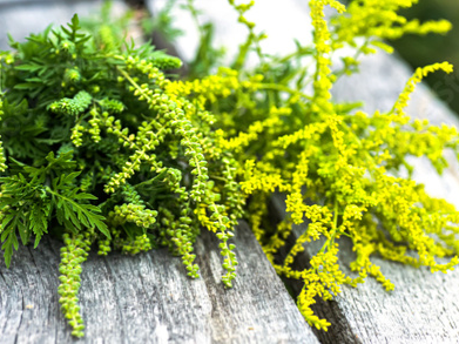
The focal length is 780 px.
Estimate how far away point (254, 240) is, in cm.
35.4
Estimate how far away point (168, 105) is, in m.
0.319
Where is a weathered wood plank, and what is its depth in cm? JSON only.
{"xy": [116, 295], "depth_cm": 31.8}
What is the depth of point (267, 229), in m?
0.373
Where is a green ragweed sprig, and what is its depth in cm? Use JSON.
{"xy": [73, 278], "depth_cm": 30.7}
